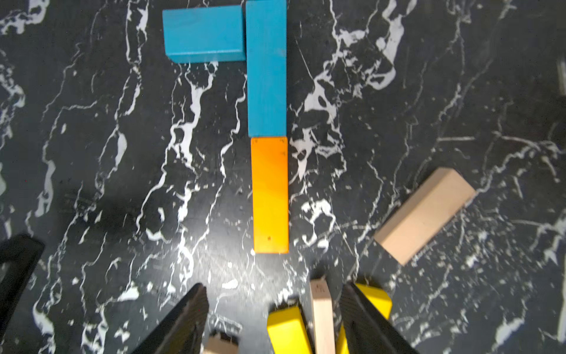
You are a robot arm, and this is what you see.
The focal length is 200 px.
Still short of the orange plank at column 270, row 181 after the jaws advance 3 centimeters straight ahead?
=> Yes
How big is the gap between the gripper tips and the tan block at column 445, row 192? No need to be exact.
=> About 6 inches from the tan block at column 445, row 192.
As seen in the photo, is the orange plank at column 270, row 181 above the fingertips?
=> Yes.
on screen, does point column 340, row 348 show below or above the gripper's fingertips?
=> Point column 340, row 348 appears below the gripper's fingertips in the photo.
